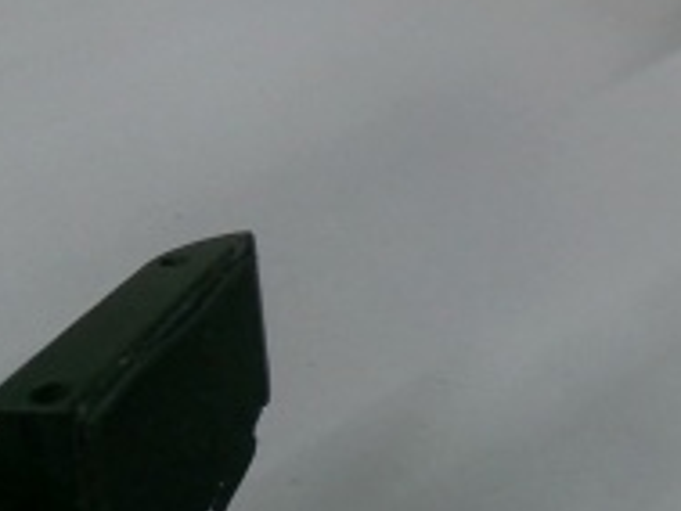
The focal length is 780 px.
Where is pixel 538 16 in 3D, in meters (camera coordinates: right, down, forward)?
(0.047, -0.058, 0.180)

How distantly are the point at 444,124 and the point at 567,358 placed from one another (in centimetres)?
5.9

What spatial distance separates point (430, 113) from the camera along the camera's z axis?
16.8cm

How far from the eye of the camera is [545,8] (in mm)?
182

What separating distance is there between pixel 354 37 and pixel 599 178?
6.7 cm

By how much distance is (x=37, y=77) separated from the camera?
0.611 feet

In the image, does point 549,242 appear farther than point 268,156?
No

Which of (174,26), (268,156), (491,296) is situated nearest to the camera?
(491,296)

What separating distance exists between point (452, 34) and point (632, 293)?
0.078 m

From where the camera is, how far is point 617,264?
0.465ft

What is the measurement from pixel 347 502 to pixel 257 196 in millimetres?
64

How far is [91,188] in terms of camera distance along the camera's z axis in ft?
0.549

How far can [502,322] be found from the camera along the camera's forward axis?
139 millimetres

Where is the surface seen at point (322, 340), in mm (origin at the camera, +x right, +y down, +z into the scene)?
(-2, 15, 142)

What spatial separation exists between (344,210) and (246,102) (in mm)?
37

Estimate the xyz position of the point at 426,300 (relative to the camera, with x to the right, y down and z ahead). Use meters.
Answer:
(0.016, 0.008, 0.143)

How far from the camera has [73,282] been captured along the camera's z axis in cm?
15.6

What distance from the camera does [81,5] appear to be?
19.8 cm

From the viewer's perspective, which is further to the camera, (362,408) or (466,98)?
(466,98)

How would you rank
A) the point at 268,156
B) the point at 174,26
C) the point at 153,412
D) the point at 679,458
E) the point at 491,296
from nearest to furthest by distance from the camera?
the point at 153,412 → the point at 679,458 → the point at 491,296 → the point at 268,156 → the point at 174,26

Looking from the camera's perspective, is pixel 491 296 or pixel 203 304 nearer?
pixel 203 304

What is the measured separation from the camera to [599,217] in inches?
5.82

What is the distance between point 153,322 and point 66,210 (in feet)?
0.317
